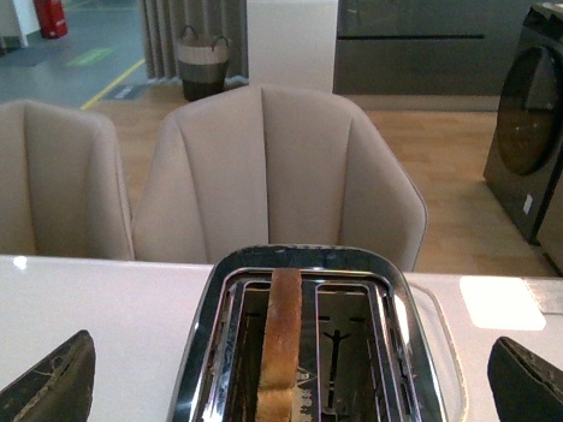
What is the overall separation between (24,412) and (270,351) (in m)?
0.190

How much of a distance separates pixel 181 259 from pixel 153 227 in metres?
0.079

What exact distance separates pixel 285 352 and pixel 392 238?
2.043 feet

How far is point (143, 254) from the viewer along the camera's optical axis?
0.736 meters

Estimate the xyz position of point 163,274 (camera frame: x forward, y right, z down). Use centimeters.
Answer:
(67.6, -17.1, 9.2)

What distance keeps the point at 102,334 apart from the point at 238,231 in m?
0.351

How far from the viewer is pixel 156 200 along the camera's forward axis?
0.763 metres

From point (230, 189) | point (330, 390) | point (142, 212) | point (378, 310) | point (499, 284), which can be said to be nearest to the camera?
point (378, 310)

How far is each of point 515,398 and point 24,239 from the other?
2.973 feet

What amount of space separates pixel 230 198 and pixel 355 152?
0.234 metres

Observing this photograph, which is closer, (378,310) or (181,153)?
(378,310)

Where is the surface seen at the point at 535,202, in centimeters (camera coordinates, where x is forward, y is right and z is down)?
(207.7, 106.6, -3.2)

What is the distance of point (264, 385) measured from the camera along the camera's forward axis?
242 millimetres

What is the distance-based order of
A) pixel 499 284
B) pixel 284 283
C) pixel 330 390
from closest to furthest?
pixel 284 283 → pixel 330 390 → pixel 499 284

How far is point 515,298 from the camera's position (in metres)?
0.635

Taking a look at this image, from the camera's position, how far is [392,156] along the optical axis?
2.792 feet

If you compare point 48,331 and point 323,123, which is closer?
point 48,331

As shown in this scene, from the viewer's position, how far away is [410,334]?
309mm

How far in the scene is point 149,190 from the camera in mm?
769

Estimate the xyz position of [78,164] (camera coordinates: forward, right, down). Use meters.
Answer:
(0.782, -0.337, -0.078)

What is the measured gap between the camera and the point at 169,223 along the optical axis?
0.773m

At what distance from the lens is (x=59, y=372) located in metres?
0.080

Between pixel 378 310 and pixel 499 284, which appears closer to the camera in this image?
pixel 378 310
